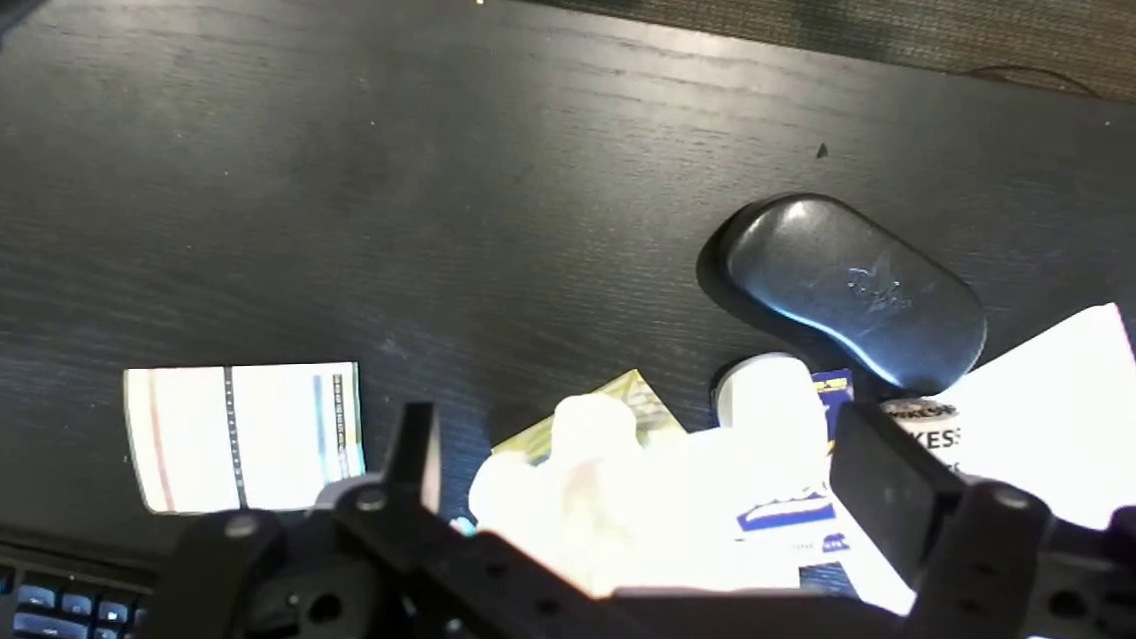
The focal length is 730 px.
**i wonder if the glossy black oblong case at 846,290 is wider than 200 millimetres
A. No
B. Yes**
A

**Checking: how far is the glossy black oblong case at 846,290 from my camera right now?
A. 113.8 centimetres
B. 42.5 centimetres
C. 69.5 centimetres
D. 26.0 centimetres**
B

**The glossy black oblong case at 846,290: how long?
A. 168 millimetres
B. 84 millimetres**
A

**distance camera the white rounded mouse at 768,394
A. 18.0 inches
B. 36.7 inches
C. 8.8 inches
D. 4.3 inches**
A

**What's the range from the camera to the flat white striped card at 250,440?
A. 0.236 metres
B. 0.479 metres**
B

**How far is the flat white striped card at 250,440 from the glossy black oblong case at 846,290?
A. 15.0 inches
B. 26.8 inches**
A

